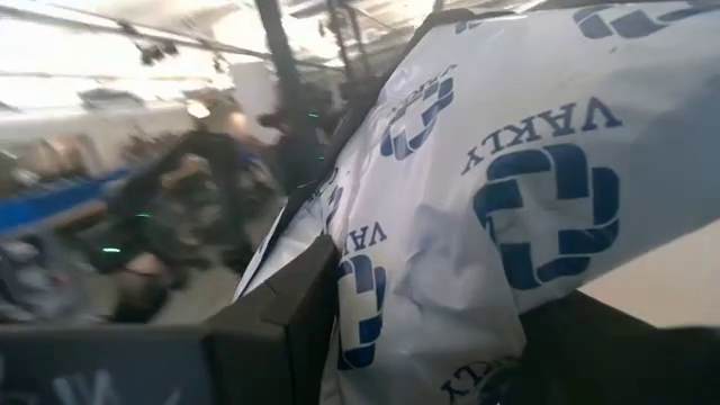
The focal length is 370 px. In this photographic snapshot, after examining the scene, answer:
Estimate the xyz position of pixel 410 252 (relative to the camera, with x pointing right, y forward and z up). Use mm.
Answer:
(10, 72, -10)

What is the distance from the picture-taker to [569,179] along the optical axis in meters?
0.060

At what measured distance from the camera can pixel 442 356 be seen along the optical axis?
67mm

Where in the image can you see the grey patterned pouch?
[494, 169]

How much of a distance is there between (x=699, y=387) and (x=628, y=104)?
4.2cm

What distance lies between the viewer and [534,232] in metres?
0.063

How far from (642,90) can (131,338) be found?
0.078 metres

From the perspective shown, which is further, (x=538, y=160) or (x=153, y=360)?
(x=538, y=160)

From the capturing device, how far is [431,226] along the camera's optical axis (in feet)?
0.230

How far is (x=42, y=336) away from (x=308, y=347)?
0.149 ft

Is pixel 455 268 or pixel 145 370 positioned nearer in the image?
pixel 145 370

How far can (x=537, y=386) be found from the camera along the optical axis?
0.060 metres

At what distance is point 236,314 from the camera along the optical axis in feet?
0.217

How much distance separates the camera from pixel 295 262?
0.298 ft

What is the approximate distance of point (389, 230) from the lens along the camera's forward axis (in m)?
0.078

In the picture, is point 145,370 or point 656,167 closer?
point 145,370

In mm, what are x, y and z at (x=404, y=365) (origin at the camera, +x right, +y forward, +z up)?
(9, 70, -31)

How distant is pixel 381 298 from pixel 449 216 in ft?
0.072
